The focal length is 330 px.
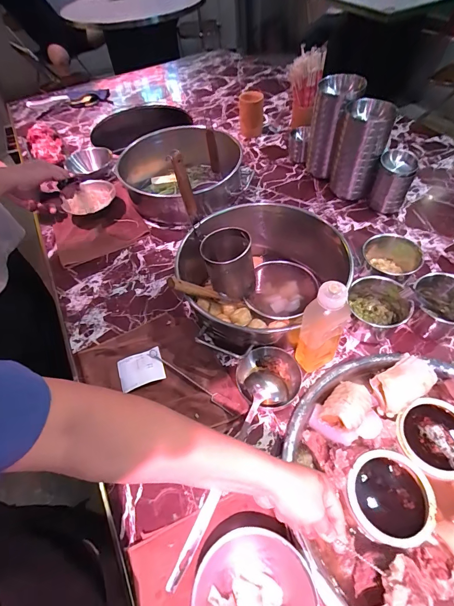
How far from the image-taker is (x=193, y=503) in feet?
1.657

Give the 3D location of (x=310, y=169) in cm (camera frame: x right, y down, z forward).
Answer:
(25.3, -40.5, 98.9)

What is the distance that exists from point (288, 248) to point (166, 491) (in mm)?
636

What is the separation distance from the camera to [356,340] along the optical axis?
2.157 feet

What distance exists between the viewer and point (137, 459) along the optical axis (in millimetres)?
334

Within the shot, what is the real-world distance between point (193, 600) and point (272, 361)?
1.172ft

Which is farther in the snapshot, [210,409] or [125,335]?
[125,335]

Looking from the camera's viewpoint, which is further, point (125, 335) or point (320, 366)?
point (125, 335)

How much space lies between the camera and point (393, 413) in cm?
54.2

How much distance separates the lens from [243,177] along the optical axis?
1.011 meters

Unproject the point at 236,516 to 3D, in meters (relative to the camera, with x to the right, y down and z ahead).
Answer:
(0.014, 0.319, 0.485)

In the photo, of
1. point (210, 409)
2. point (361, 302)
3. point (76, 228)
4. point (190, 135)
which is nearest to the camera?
point (210, 409)

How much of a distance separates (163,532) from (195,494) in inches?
2.61

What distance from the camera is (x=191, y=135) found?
41.99 inches

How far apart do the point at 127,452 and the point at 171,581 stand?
10.39 inches

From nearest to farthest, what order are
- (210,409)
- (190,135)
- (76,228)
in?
(210,409) → (76,228) → (190,135)

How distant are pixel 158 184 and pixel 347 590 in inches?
42.70

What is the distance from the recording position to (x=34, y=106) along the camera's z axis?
1432 millimetres

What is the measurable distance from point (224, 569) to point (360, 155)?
89.3 centimetres

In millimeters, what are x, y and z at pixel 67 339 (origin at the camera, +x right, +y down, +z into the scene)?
(-348, 79, 711)

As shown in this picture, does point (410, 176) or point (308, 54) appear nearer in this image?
point (410, 176)

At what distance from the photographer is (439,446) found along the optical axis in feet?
1.783

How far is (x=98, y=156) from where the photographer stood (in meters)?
1.150
